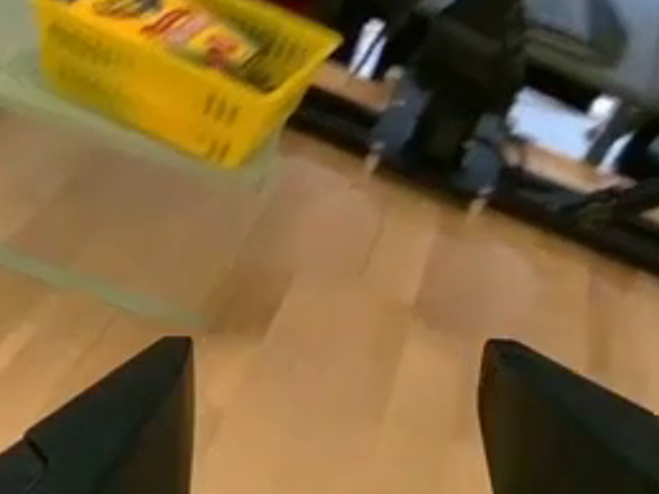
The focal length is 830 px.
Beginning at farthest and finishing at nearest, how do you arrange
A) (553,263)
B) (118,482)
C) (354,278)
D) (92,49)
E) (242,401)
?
(553,263) > (354,278) > (242,401) > (92,49) > (118,482)

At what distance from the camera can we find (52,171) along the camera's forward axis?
2.225 feet

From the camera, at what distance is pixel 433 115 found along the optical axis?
0.84m

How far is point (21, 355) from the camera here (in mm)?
521

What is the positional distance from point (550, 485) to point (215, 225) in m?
0.62

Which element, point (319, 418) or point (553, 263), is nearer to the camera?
point (319, 418)

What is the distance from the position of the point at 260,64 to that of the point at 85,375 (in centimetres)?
22.9

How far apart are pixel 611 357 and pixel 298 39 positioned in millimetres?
403

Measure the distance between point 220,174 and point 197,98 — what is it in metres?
0.05

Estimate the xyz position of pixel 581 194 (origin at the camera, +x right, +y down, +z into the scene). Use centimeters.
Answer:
(26.2, -5.6, 89.6)

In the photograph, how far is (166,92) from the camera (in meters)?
0.47

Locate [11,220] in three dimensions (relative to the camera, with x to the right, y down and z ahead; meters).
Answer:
(-0.245, -0.021, 0.614)

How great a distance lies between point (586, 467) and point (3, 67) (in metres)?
0.49

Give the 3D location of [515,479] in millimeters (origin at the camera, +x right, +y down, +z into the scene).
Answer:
(21, 26, 96)

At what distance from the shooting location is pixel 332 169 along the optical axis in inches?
32.64

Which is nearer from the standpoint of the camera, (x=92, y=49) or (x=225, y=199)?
(x=92, y=49)

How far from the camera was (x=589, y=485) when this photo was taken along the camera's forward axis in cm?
8.0

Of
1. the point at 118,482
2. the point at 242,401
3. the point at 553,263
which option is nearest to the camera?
the point at 118,482

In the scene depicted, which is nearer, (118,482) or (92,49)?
(118,482)

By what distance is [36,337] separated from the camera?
1.760 ft

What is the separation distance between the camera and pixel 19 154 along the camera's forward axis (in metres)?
0.68

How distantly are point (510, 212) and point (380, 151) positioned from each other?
148 mm

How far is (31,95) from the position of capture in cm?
48.4
